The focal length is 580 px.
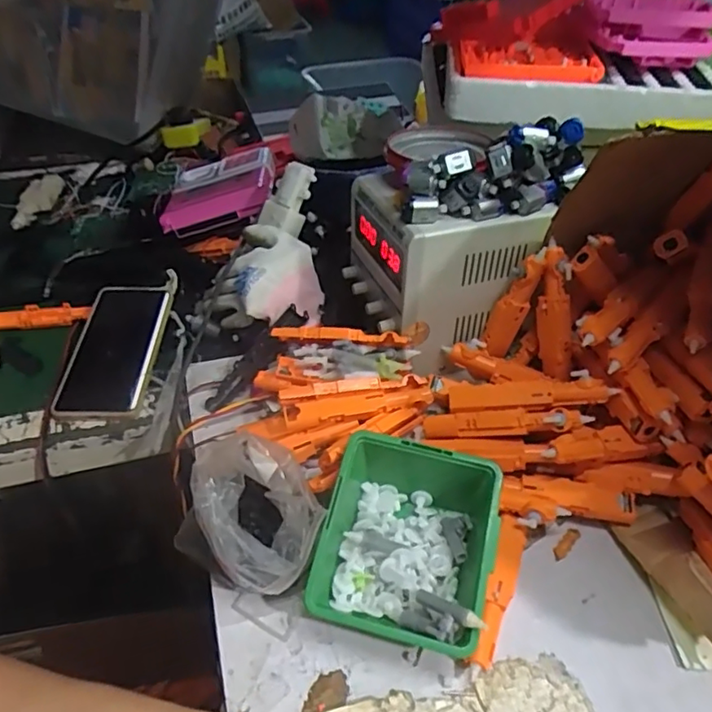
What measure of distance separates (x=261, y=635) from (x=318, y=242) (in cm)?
38.5

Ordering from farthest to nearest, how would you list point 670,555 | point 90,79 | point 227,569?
point 90,79 → point 670,555 → point 227,569

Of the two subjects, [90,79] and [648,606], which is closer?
[648,606]

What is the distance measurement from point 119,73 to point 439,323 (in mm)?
594

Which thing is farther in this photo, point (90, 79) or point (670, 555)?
point (90, 79)

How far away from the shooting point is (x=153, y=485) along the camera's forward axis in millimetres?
1016

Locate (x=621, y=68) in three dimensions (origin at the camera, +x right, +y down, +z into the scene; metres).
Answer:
(0.274, -0.295, 0.594)

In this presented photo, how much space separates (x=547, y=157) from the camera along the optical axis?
0.436 m

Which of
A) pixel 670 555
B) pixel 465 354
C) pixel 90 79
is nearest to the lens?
pixel 670 555

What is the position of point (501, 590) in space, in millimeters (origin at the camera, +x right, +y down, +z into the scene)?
(98, 158, 388)

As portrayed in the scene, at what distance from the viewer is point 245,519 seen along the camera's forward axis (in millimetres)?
406

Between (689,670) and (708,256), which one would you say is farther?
(708,256)

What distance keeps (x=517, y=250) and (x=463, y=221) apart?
0.055 meters

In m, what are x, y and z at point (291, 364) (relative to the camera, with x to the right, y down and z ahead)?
(-0.055, 0.007, 0.491)

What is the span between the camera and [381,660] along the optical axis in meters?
0.375

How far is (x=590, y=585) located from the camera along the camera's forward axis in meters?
0.414

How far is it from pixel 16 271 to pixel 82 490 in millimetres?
441

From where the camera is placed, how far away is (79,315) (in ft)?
2.025

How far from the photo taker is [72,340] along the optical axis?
59.8cm

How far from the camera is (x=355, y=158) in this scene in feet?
2.263

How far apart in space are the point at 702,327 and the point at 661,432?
83 mm

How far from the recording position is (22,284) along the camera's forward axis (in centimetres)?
65.7

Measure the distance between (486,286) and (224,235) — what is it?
327mm
